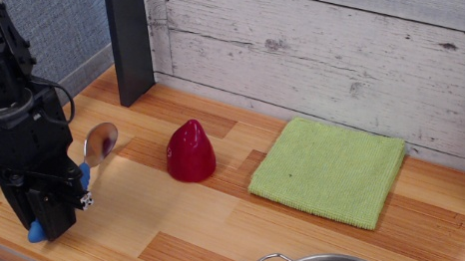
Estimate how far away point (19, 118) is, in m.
0.40
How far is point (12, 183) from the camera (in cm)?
44.0
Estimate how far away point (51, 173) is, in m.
0.41
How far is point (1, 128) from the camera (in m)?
0.40
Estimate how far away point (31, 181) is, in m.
0.44
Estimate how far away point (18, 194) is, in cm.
44.7
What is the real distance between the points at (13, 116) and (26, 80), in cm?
2.6
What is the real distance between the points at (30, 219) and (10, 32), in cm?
14.8
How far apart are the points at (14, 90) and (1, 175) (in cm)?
8.0
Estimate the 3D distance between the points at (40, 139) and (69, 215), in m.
0.07
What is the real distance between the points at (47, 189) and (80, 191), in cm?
2.5
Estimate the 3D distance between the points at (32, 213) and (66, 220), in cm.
2.7
